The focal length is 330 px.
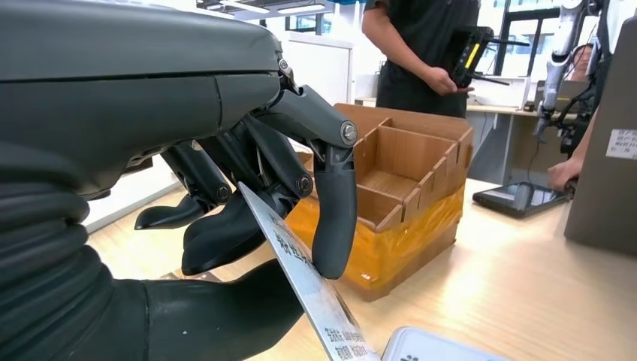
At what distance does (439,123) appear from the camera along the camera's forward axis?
1.089ft

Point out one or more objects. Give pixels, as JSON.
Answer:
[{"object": "held card", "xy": [315, 289]}]

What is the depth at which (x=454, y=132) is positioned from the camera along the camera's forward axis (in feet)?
1.062
